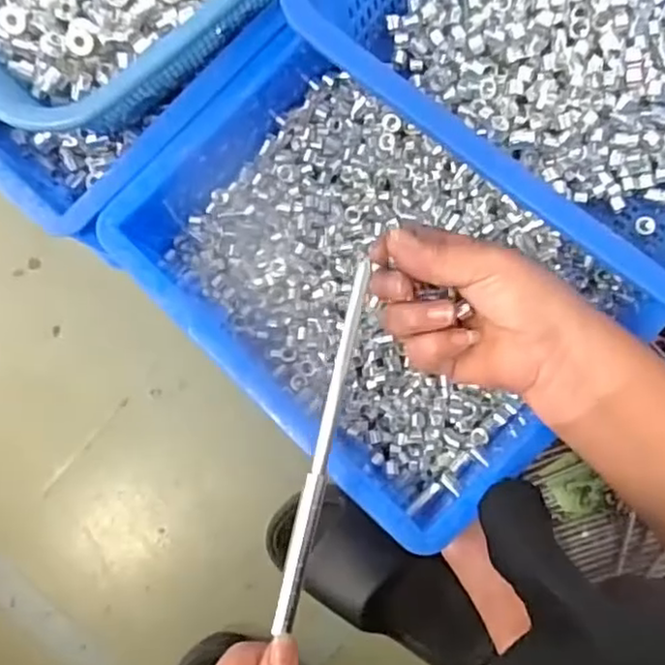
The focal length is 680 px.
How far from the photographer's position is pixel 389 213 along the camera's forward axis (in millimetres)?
506

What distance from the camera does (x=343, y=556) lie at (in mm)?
611

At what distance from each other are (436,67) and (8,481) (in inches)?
24.65

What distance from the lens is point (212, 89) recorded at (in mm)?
464

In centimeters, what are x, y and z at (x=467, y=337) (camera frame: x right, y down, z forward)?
(7.7, 0.4, 37.9)

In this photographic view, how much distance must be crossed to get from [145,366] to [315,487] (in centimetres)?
44.7

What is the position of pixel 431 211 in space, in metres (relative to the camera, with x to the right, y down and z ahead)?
(0.073, -0.086, 0.493)

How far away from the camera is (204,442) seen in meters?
0.743

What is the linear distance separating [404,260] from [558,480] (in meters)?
0.317

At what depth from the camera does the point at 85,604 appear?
0.729 metres

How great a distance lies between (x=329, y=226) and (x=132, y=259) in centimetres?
14.4

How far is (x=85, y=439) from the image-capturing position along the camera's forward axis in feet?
2.488

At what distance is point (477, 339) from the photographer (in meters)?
0.379

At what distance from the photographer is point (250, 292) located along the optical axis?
1.628 ft

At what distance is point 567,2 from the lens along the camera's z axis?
1.347 feet

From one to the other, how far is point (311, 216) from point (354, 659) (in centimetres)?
45.7

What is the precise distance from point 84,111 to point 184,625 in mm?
528

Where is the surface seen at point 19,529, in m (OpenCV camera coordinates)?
(-0.341, 0.219, 0.753)
